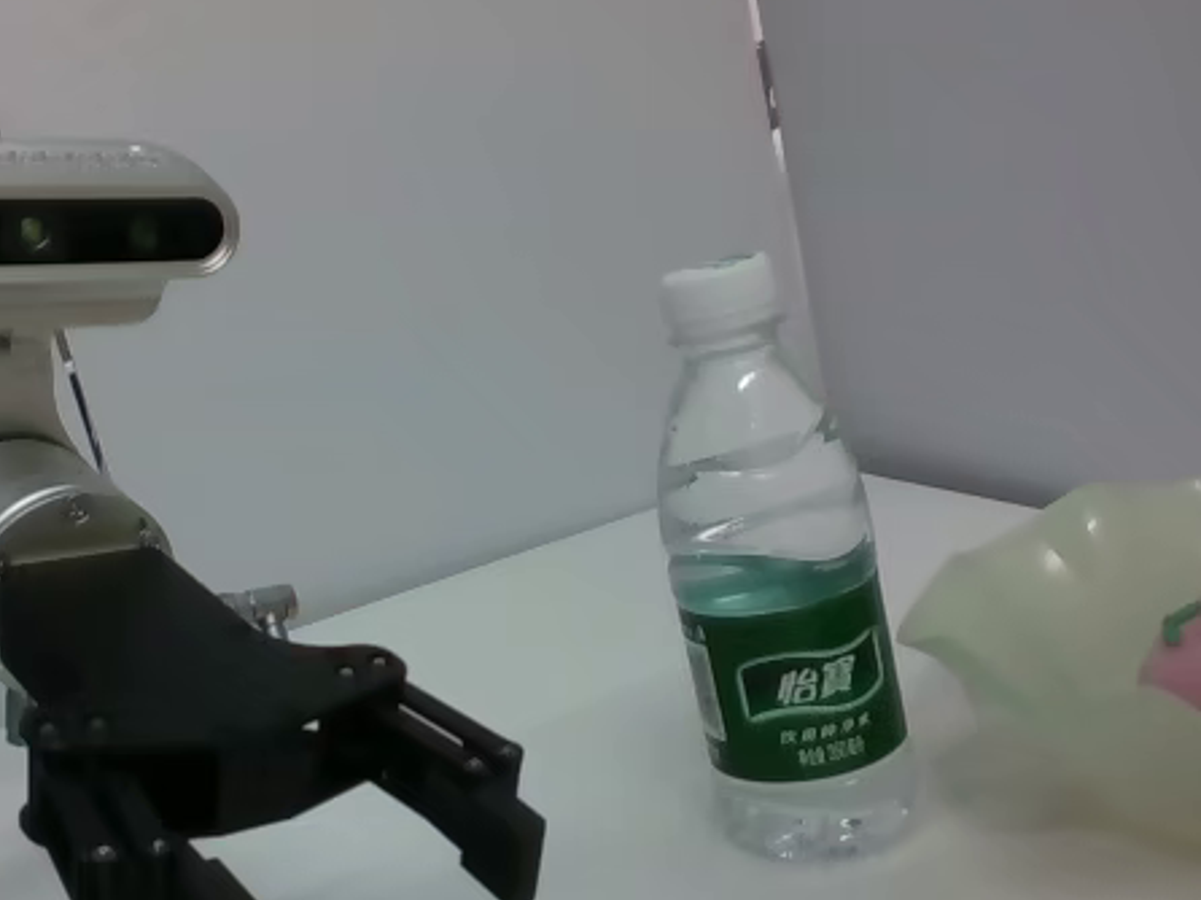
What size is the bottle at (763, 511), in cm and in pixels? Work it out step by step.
Real size ~ 17.5 cm
Endpoints: (719, 264), (826, 855)
Size in pixels = sqrt((826 - 719)**2 + (855 - 264)**2) = 601 px
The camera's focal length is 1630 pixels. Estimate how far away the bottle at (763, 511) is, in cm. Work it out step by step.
Distance = focal length * real size / size in pixels = 1630 * 17.5 / 601 = 47.5 cm
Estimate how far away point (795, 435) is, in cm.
45.5
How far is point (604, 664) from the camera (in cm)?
70.2
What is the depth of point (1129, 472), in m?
0.699
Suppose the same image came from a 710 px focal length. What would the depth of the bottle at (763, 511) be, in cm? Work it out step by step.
Distance = focal length * real size / size in pixels = 710 * 17.5 / 601 = 20.7 cm
